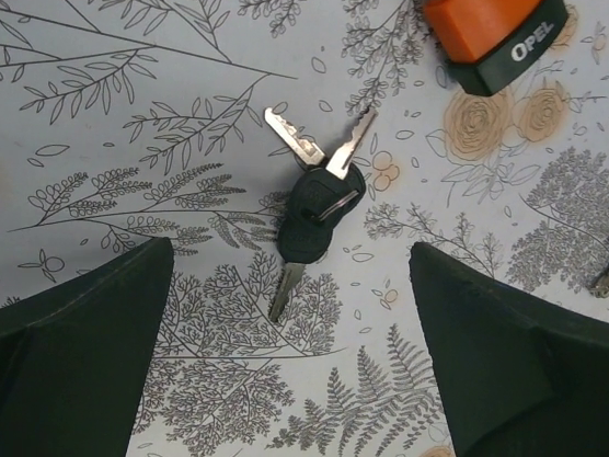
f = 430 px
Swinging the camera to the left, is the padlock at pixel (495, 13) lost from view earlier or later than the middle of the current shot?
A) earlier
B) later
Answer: A) earlier
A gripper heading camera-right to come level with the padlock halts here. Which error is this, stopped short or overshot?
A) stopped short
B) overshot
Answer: A) stopped short
